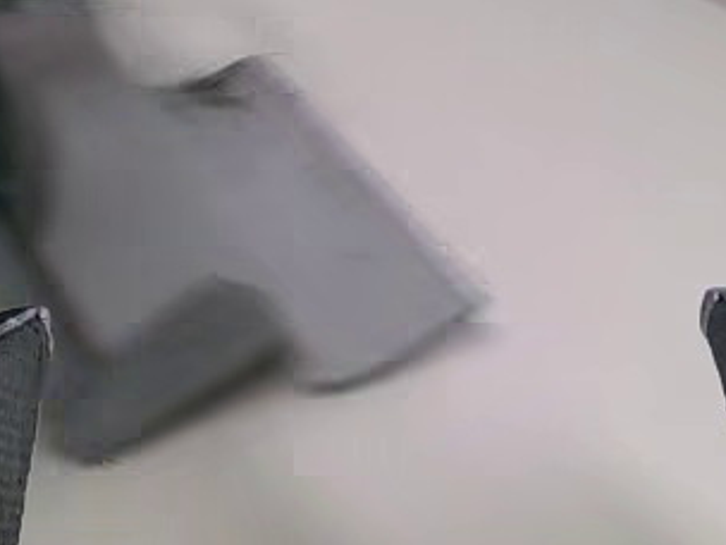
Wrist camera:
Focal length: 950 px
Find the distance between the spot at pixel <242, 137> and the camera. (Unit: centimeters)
33.5 centimeters
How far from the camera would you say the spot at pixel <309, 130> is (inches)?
13.7 inches
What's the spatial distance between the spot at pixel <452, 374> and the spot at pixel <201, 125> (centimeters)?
13.8 centimeters
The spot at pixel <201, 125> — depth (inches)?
13.2 inches
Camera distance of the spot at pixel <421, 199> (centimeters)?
32.3 centimeters
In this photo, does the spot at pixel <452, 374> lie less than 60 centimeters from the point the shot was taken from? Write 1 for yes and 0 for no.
1
